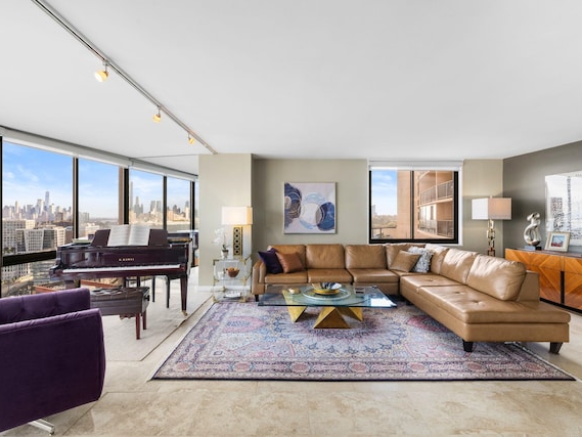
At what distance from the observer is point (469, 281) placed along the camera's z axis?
357cm

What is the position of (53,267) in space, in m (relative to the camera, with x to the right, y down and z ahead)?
(-2.77, 0.57, 3.26)

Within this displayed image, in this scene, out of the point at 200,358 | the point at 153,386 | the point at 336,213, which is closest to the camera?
the point at 153,386

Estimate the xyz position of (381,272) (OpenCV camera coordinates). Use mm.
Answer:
(1407, 848, 4382)

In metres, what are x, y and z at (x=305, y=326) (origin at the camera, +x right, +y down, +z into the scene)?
(0.17, 1.29, 3.32)

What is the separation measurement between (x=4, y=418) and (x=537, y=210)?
6703mm

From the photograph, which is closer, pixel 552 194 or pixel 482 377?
pixel 482 377

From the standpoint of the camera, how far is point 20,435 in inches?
67.1

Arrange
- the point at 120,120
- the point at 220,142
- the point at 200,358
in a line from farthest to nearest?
the point at 220,142 > the point at 120,120 > the point at 200,358

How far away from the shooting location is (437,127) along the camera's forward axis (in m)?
3.54

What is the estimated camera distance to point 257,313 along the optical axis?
3.80 m

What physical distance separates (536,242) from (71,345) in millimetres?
5987

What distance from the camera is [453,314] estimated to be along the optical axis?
2.85 meters

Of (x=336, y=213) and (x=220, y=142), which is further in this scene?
(x=336, y=213)

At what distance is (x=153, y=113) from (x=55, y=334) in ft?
7.72

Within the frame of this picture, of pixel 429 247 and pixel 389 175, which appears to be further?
pixel 389 175

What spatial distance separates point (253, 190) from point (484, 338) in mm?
4067

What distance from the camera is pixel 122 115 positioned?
3.18 m

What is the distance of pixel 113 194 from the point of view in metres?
5.27

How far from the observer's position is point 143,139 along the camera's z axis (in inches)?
164

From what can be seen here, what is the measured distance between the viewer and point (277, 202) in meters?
5.47

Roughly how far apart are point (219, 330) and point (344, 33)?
310cm

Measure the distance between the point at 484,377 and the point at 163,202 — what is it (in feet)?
20.7
